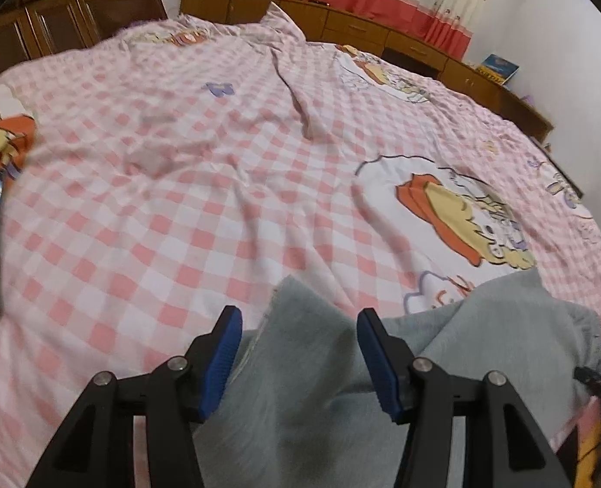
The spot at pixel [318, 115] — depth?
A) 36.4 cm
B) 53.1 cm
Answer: A)
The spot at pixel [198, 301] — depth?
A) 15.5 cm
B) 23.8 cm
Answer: A)
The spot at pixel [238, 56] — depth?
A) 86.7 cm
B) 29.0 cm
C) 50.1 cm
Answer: C)
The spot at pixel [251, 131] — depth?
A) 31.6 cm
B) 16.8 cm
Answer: A)
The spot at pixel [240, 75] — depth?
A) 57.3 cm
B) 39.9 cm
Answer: B)
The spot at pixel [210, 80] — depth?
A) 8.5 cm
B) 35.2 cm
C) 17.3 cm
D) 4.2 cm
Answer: B)
